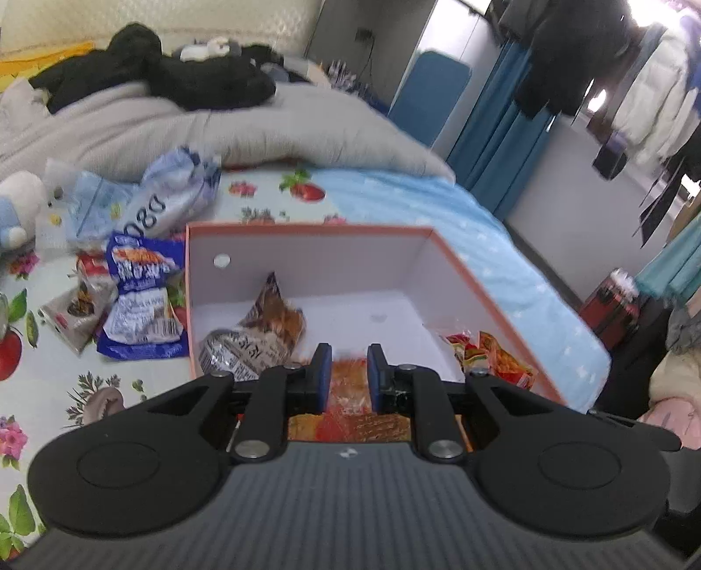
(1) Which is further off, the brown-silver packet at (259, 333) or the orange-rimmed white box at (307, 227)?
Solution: The orange-rimmed white box.
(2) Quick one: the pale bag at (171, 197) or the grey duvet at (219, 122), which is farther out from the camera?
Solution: The grey duvet.
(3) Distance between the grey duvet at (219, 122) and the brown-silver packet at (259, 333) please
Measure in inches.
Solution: 18.0 in.
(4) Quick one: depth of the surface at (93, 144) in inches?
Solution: 15.1 in.
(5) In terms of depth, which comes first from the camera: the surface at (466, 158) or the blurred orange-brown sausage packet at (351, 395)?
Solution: The blurred orange-brown sausage packet at (351, 395).
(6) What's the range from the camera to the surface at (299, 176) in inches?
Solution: 25.2 in.
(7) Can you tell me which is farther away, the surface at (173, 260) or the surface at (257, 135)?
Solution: The surface at (257, 135).
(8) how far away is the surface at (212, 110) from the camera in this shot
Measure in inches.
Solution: 23.2 in.
